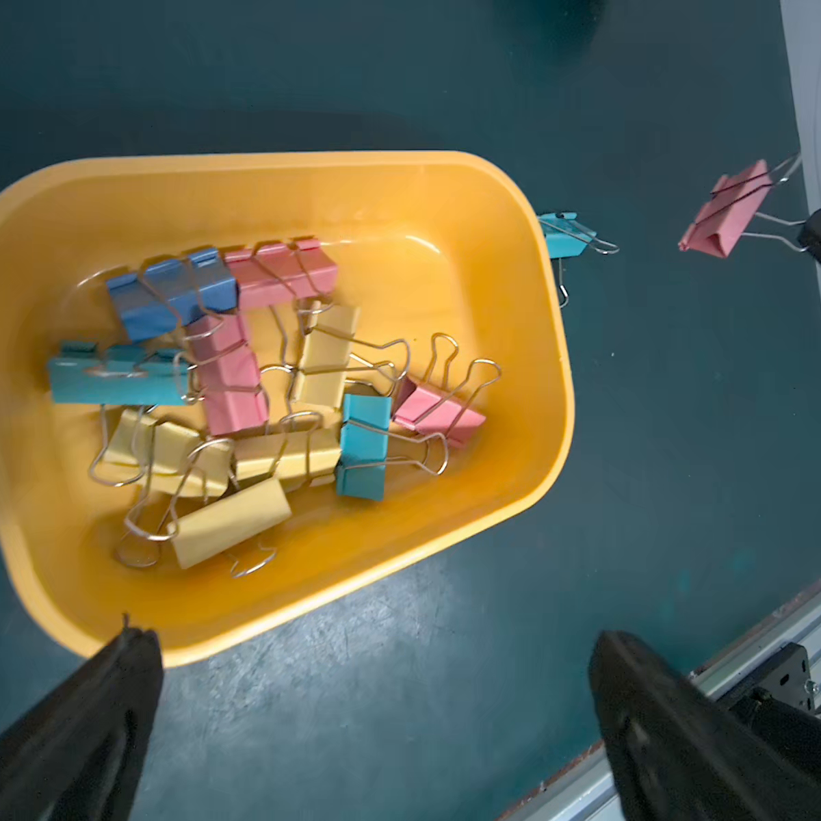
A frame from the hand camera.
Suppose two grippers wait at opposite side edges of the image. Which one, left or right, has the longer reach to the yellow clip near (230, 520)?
right
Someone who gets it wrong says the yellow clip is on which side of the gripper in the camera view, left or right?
right
